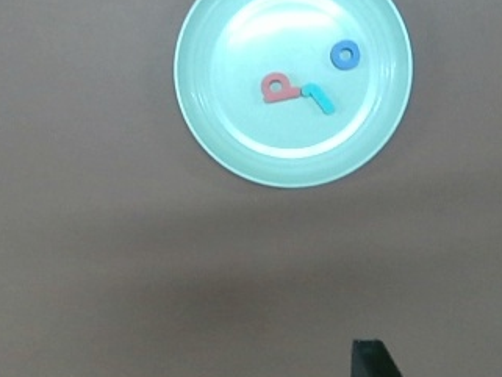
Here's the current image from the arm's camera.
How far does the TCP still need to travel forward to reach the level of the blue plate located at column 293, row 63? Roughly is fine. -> About 15 inches.
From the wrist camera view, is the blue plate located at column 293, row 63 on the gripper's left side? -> nope
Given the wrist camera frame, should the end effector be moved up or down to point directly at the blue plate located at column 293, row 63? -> The gripper should go up.
